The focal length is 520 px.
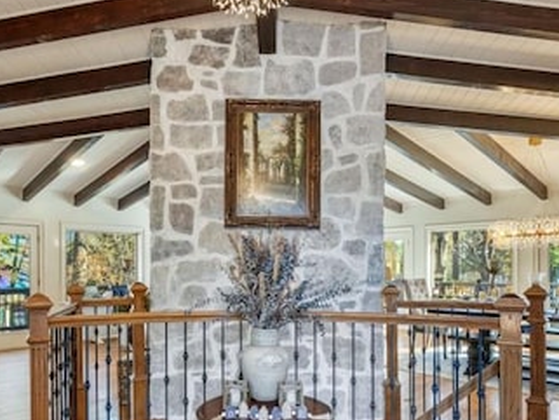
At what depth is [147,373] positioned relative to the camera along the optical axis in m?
3.61

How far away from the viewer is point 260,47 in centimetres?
401

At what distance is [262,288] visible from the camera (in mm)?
2379

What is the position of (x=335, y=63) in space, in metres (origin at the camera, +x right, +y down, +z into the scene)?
(0.41, -1.09, 4.08)

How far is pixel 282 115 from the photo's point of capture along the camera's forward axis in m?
4.01

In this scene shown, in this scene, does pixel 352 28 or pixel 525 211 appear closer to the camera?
pixel 352 28

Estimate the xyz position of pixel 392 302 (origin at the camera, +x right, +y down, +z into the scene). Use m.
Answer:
(0.89, 0.75, 4.10)

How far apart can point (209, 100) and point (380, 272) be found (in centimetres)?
185

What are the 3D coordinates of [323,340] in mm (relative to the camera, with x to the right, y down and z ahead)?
(327, 1008, 3876)

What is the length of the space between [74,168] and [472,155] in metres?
6.19

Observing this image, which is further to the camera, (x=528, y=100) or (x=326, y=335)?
(x=528, y=100)

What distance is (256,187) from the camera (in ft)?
12.9

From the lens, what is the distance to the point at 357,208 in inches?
155

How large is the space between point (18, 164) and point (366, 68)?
571 cm

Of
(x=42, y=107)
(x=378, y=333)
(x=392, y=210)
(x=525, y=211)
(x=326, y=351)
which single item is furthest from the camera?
(x=392, y=210)

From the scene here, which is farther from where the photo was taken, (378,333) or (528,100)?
(528,100)

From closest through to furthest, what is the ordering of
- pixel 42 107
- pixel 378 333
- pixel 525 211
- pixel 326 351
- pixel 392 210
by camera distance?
1. pixel 326 351
2. pixel 378 333
3. pixel 42 107
4. pixel 525 211
5. pixel 392 210

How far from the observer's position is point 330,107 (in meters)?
4.04

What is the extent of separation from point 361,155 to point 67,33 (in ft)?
7.42

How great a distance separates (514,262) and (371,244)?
6.02 m

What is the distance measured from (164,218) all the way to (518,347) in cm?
256

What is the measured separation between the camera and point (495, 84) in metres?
4.68

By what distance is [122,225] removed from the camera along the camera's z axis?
31.8 feet
